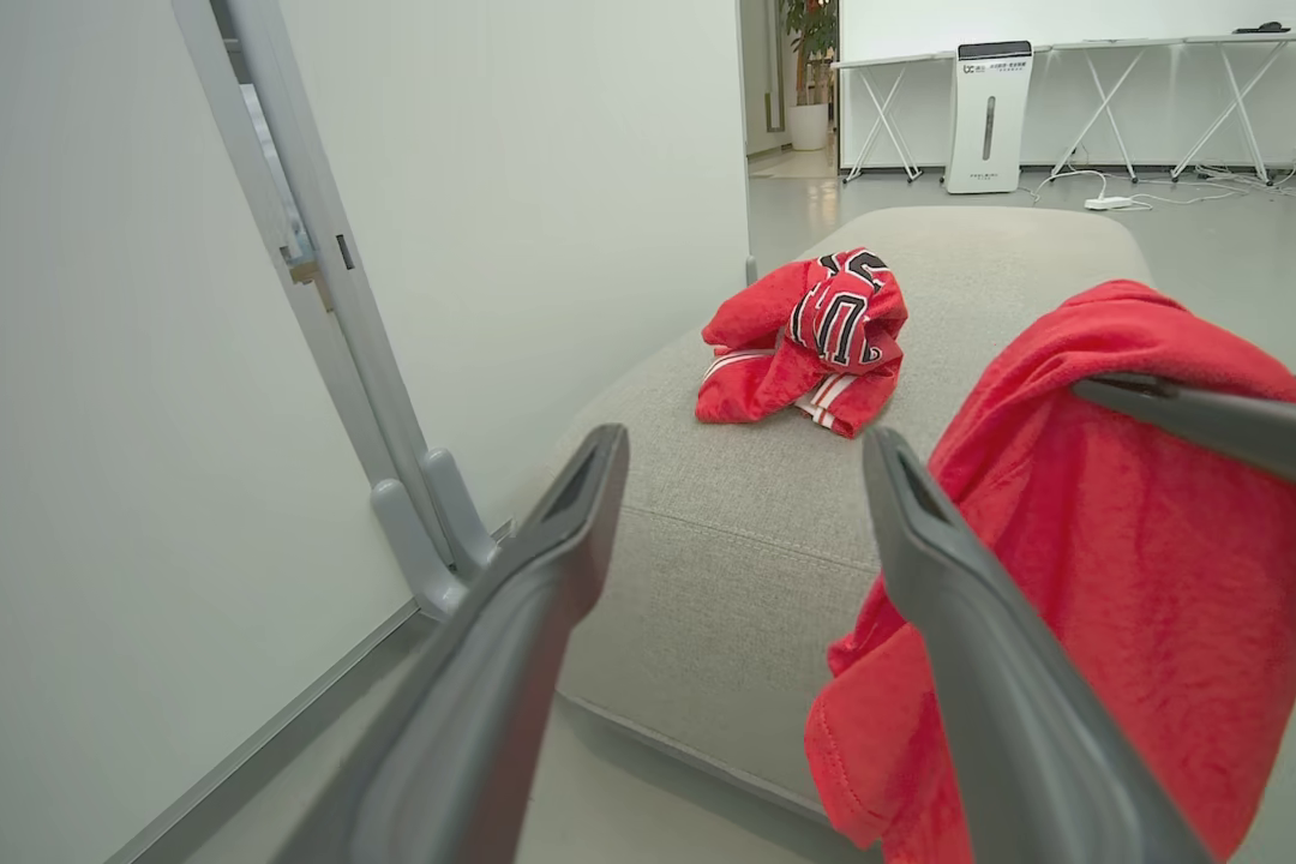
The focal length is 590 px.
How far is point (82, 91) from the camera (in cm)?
36.9
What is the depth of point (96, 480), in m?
0.411
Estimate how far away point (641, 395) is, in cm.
51.2
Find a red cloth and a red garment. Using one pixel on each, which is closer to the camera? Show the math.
Red cloth: pixel (1151, 538), depth ≈ 17.7 cm
Red garment: pixel (804, 328), depth ≈ 41.1 cm
Compare the depths: 17.7 < 41.1
Closer: red cloth
